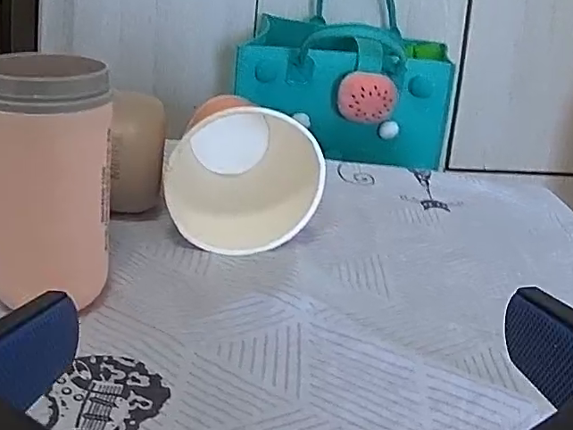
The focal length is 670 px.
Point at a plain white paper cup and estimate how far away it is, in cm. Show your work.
Position in the image: (241, 180)
Opposite edges: (168, 157), (318, 207)
Apparent span = sqrt((318 - 168)^2 + (207 - 157)^2) = 158 px
Actual span ≈ 8.5 cm
Distance from the camera = focal length * actual span / apparent span = 670 * 8.5 / 158 = 36.0 cm
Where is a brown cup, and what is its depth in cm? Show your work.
Position in the image: (138, 162)
Opposite edges: (137, 92), (137, 214)
Apparent span = 214 - 92 = 122 px
Actual span ≈ 7.1 cm
Distance from the camera = focal length * actual span / apparent span = 670 * 7.1 / 122 = 39.0 cm
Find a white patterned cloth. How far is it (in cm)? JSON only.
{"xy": [370, 301], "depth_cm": 32.5}
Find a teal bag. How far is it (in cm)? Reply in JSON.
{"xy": [344, 95], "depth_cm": 82.9}
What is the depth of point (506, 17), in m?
1.041
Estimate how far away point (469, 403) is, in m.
0.248
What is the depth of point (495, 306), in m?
0.332
